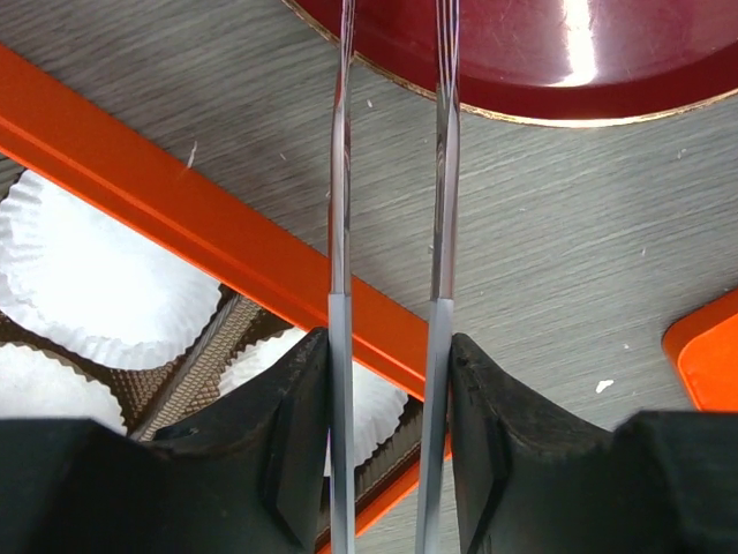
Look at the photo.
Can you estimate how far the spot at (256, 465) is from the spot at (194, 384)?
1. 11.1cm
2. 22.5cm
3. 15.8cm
3.
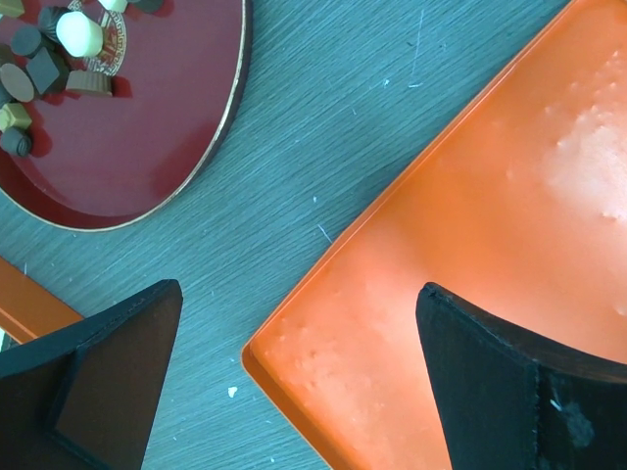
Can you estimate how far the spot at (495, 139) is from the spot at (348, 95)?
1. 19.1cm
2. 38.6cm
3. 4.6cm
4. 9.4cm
4.
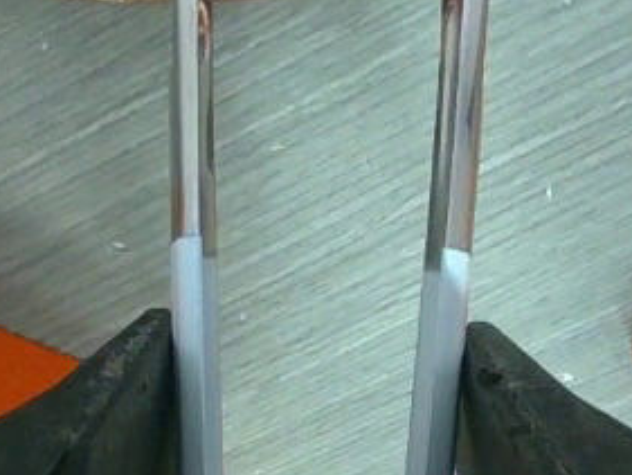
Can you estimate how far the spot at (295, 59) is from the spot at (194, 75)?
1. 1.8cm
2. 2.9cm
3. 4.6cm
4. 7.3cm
4.
